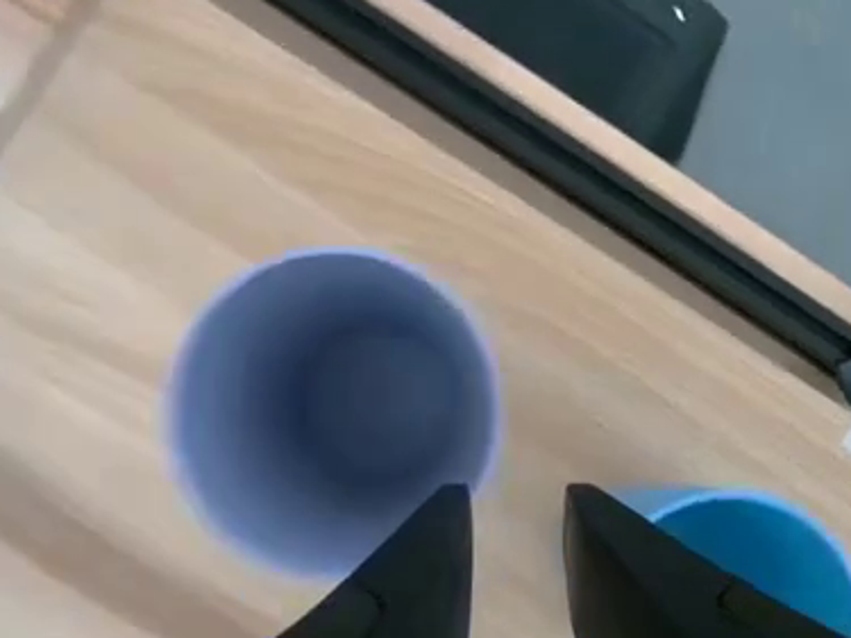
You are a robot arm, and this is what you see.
<question>If you pan a magnifier upward starting at the photo's bottom edge, which of the lavender cup @ (332, 405) or the blue cup @ (770, 561) does it pass over first?</question>
<answer>the blue cup</answer>
<question>Suppose the blue cup @ (770, 561) and a cup placed at the exact middle of the image trade positions. Which way does the cup travel, right or left?</question>
<answer>right</answer>
<question>Reading the picture as a north-up map, is the blue cup @ (770, 561) further south than the lavender cup @ (332, 405)?</question>
<answer>yes</answer>
